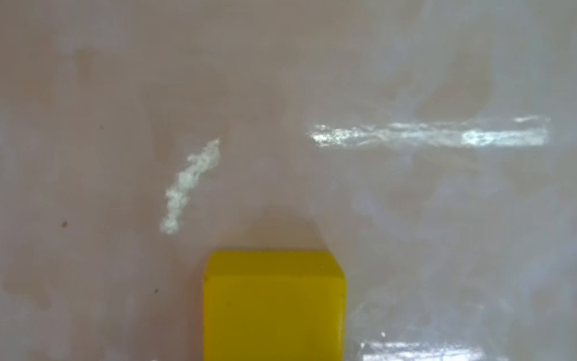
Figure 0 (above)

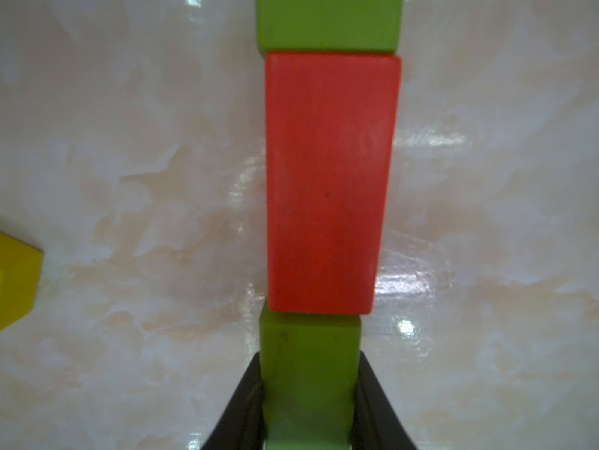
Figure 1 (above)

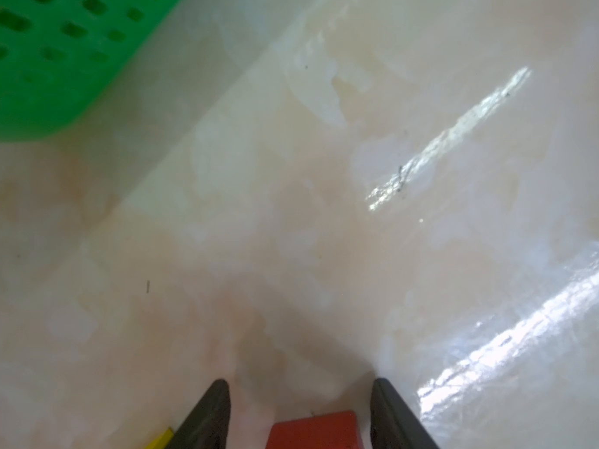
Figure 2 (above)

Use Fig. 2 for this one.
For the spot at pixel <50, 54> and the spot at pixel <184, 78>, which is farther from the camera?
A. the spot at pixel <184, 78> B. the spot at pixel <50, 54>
A. the spot at pixel <184, 78>
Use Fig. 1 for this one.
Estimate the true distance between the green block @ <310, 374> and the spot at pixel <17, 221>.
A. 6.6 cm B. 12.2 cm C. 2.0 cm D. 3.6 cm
B. 12.2 cm
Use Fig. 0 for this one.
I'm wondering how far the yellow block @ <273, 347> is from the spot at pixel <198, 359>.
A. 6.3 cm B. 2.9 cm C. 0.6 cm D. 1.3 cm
B. 2.9 cm
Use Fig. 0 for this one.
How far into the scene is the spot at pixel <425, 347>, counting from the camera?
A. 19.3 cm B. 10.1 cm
B. 10.1 cm
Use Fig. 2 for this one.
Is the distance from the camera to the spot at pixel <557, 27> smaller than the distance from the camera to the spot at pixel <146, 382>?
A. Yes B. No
A. Yes
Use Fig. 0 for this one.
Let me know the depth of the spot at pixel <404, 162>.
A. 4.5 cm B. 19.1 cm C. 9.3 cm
C. 9.3 cm
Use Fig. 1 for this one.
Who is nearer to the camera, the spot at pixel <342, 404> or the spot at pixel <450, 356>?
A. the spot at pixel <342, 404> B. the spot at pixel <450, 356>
A. the spot at pixel <342, 404>
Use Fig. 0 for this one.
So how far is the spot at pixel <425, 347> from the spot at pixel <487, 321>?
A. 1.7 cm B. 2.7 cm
A. 1.7 cm
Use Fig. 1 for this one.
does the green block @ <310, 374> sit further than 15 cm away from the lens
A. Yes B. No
B. No
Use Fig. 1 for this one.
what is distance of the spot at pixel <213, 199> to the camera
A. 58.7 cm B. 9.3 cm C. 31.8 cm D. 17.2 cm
B. 9.3 cm
